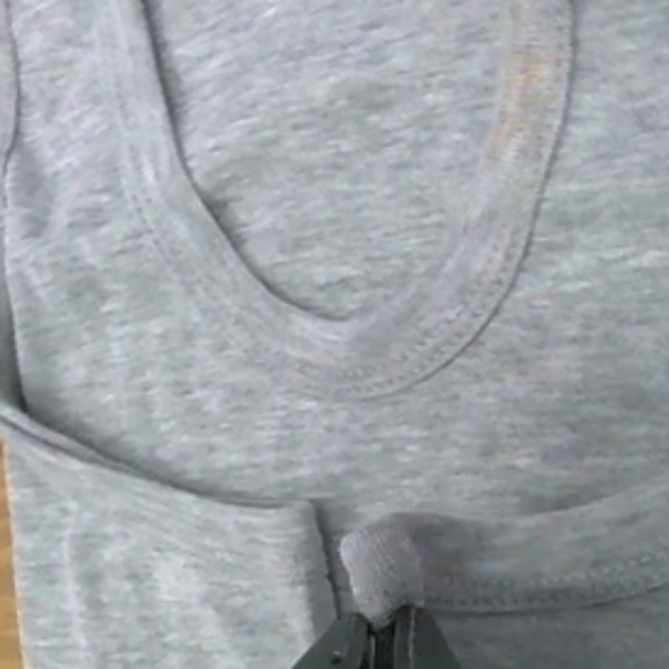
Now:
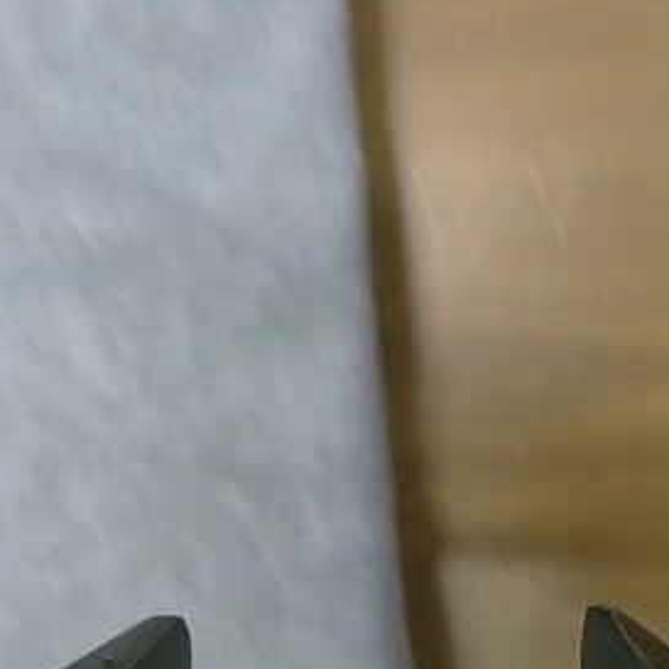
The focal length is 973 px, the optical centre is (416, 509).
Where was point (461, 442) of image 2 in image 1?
out of view
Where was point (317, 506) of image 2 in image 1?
out of view
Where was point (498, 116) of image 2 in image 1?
out of view
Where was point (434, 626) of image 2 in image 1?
out of view
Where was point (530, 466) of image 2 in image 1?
out of view
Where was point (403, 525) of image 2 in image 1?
out of view
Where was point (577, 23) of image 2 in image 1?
out of view
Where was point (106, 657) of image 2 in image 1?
on the gripper
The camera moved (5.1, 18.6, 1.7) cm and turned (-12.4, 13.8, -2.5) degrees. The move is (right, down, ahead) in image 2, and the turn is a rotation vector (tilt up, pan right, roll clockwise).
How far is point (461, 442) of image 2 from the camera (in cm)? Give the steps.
In image 1: out of view, so can't triangulate
Depth by eye ≈ 19.0 cm
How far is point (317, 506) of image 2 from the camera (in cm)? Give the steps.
In image 1: out of view, so can't triangulate
Depth by eye ≈ 19.4 cm
